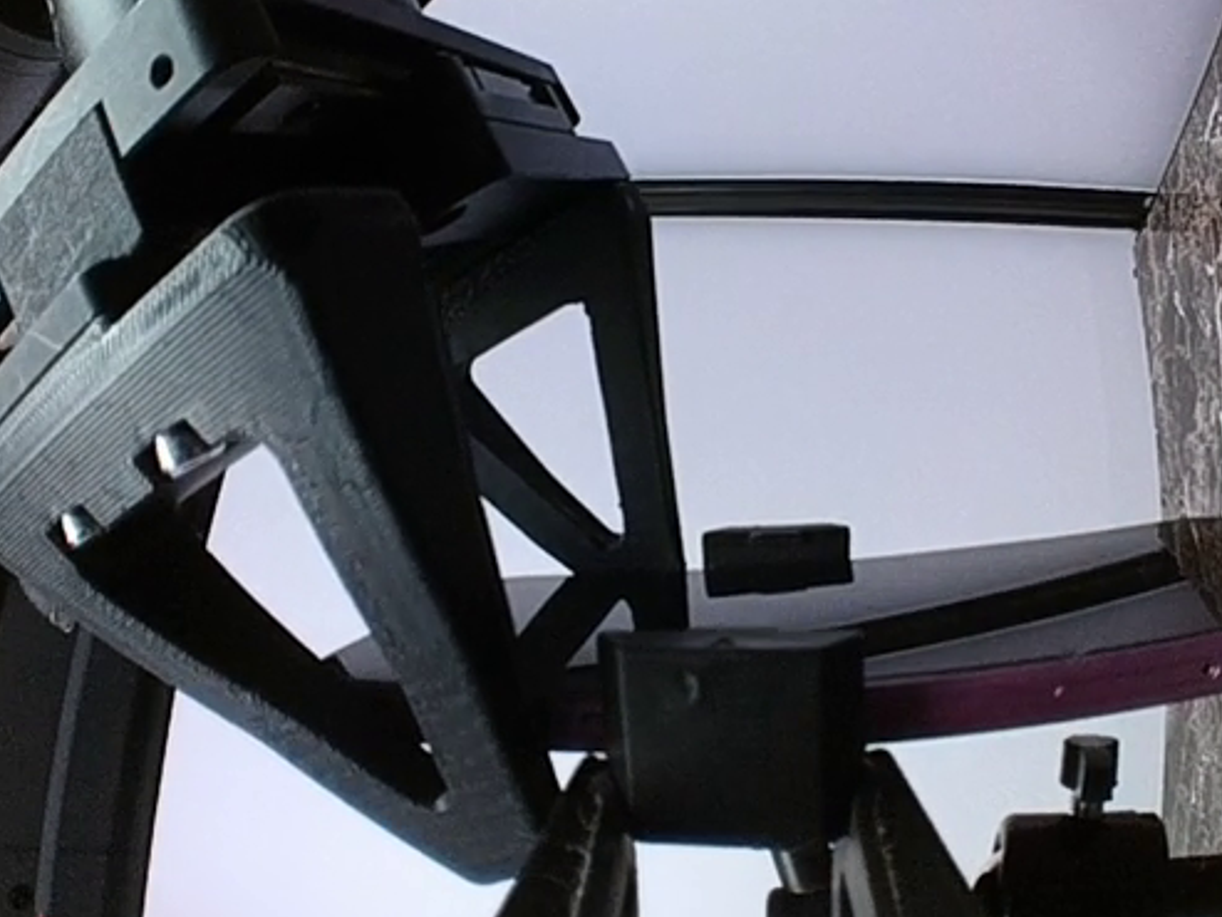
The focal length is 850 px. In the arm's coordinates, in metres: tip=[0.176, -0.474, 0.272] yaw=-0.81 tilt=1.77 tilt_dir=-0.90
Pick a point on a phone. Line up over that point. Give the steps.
Phone: pixel (1136, 638)
Where the gripper would land: right of the image
Error right in the image ≈ 0.011 m, ignoring height (the point only appears left of the landing spot because of the viewpoint)
Error up in the image ≈ -0.017 m
Image right, in the arm's axes = (cos(yaw), sin(yaw)) = (cos(-0.81), sin(-0.81)) = (0.689, -0.724)
Image up, in the arm's axes = (-sin(yaw), cos(yaw)) = (0.724, 0.689)
Move = error right · image right + error up · image up = 0.011 · (0.689, -0.724) + (-0.017) · (0.724, 0.689) = (-0.005, -0.020) m
Target = tip + move = (0.176, -0.474) + (-0.005, -0.020) = (0.171, -0.494) m
Distance to move = √((-0.005)² + (-0.020)²) = 0.021 m
Lined up before the move (within 0.02 m)? 0.021 ≥ 0.02, so no
